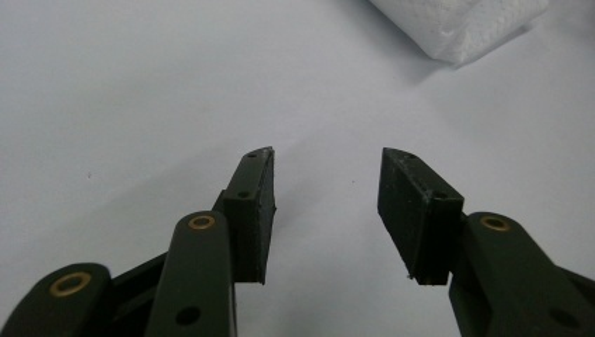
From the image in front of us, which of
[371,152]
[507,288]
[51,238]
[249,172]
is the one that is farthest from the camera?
[371,152]

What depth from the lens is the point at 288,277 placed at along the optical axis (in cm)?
12.8

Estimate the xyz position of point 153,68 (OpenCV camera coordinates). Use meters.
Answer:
(-0.073, -0.051, 0.154)

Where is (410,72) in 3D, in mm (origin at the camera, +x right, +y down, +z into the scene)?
(70, -60, 189)

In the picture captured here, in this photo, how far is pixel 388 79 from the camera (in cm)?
18.3

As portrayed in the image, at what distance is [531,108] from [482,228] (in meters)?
0.180

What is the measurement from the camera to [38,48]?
0.146 meters

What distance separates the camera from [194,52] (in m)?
0.163

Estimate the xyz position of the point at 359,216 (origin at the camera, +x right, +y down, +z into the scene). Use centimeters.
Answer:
(3.0, 2.3, 14.5)

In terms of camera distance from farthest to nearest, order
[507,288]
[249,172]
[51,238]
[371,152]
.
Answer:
[371,152]
[51,238]
[249,172]
[507,288]

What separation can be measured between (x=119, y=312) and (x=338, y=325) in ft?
0.296

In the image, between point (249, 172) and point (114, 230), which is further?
point (114, 230)

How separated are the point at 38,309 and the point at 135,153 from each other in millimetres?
95

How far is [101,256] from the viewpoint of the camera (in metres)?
0.117

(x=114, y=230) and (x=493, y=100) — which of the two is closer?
(x=114, y=230)

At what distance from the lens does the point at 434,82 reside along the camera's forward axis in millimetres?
190

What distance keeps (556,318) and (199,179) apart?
4.89 inches

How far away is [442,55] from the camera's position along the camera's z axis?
188 millimetres

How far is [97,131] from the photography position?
0.446 ft

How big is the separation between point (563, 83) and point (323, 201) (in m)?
0.208

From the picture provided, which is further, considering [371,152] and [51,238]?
[371,152]

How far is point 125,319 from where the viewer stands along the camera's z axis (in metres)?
0.061
